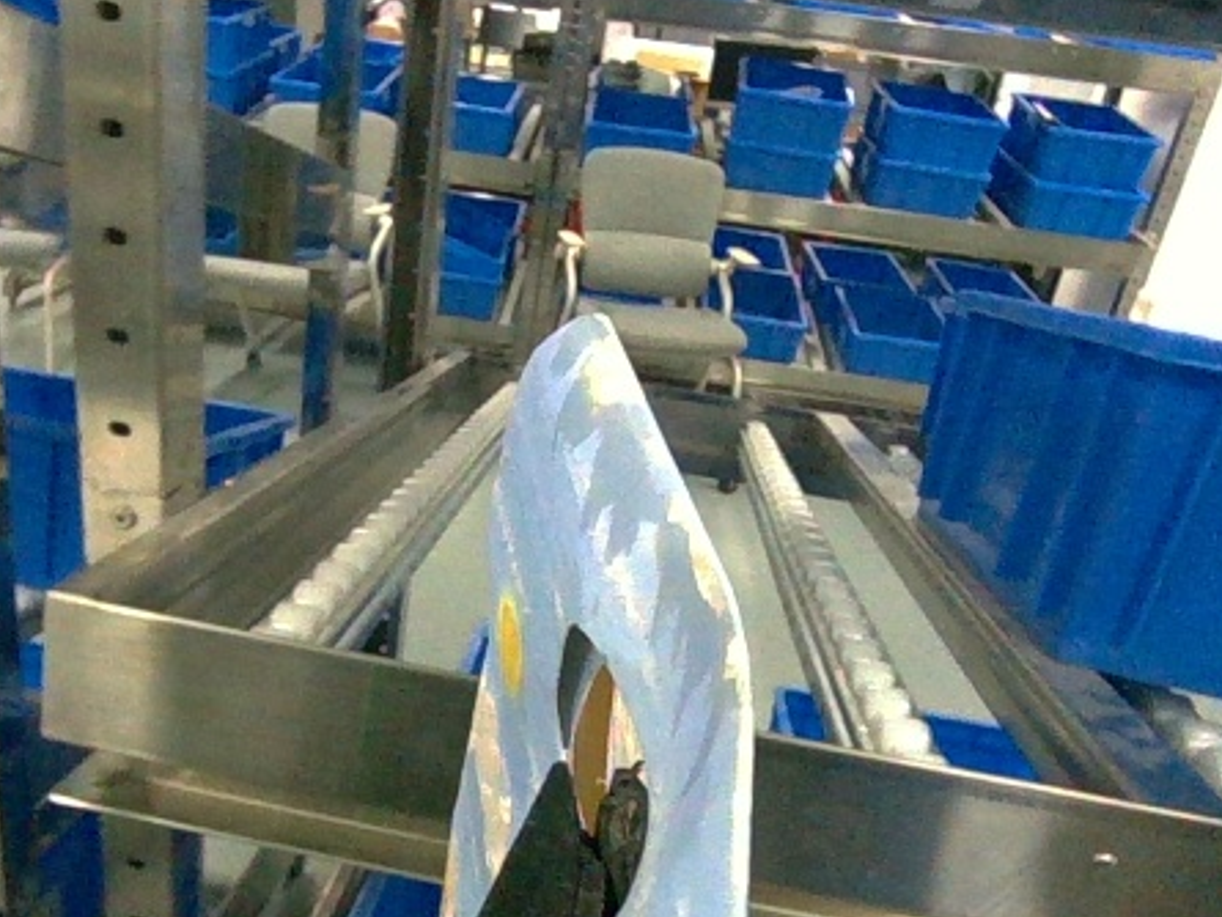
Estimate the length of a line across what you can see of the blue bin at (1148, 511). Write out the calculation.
True span ≈ 17.8 cm
Endpoints: (1115, 672), (1185, 336)
Span in pixels = √((1185 - 1115)² + (672 - 336)²) = 343 px
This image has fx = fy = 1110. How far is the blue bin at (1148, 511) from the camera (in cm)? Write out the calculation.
Distance = focal length × true span / span in pixels = 1110 × 17.8 / 343 = 57.6 cm
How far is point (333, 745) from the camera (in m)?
0.484
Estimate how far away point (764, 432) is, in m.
1.258
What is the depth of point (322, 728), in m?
0.481
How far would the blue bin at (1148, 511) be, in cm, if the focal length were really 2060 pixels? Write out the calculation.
Distance = focal length × true span / span in pixels = 2060 × 17.8 / 343 = 106.9 cm
